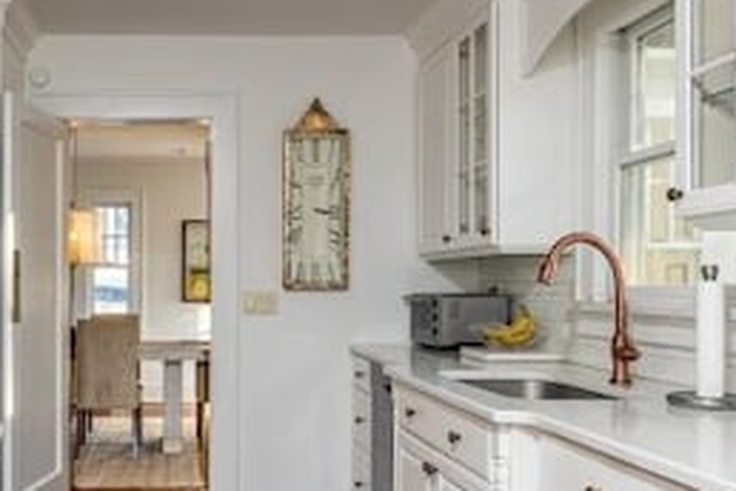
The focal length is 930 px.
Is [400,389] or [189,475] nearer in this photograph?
[400,389]

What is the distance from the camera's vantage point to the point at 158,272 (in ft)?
28.6

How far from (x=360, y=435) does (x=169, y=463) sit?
217 cm

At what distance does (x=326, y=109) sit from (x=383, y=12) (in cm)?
57

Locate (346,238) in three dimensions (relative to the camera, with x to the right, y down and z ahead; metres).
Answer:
(-0.12, -0.03, 4.61)

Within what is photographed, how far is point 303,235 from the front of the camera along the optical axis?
4580 mm

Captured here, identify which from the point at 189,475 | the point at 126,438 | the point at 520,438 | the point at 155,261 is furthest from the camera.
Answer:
the point at 155,261

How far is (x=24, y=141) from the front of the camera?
3.78 m

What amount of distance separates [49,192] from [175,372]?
8.69 feet

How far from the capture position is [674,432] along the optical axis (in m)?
1.96

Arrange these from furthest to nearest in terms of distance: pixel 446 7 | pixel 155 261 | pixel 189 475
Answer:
pixel 155 261, pixel 189 475, pixel 446 7

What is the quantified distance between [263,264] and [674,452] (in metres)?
3.05

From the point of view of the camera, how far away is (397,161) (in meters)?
4.71

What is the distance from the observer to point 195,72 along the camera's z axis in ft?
14.9

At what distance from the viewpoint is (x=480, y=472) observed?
7.96 feet

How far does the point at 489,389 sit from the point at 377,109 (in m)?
2.07

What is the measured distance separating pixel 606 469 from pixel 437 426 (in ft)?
3.18

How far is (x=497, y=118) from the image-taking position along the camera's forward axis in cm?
357

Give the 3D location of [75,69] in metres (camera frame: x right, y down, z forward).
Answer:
(-1.43, -0.86, 4.45)

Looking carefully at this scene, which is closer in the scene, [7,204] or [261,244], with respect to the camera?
[7,204]

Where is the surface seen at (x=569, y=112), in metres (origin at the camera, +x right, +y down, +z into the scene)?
(0.71, -0.47, 3.62)

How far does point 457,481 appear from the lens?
2623mm
